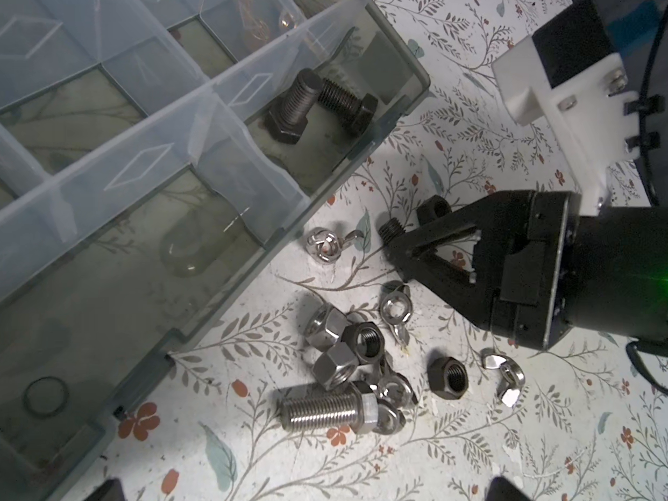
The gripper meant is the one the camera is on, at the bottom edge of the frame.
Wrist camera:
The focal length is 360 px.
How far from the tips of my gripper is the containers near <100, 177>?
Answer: 123 mm
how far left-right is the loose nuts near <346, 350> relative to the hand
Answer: Right 23 mm
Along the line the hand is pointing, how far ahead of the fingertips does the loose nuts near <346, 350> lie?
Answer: 96 mm
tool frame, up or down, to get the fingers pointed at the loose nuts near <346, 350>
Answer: Down
